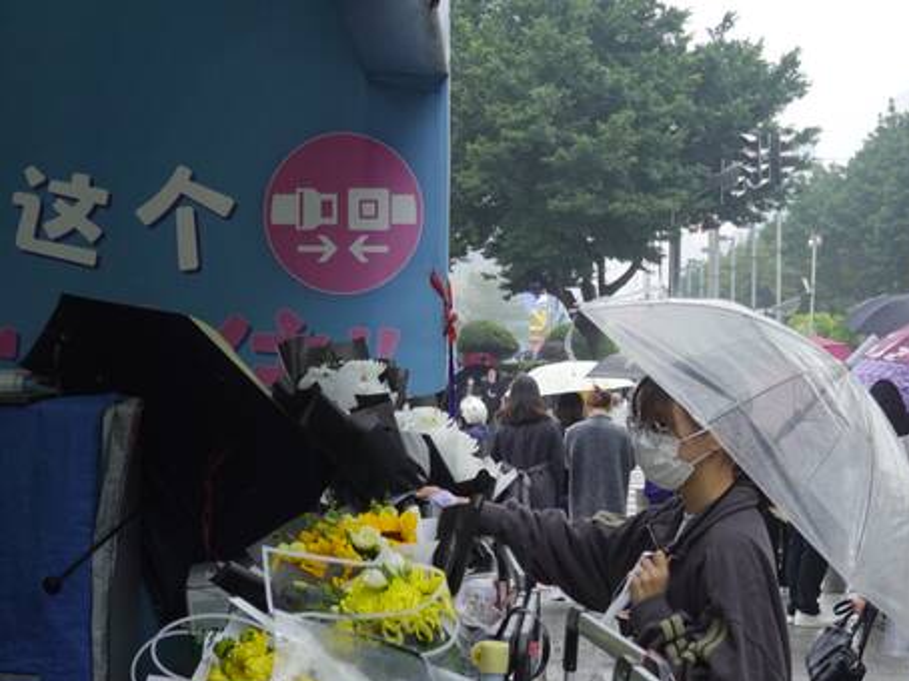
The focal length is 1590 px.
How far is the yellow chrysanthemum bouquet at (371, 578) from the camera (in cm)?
307.0
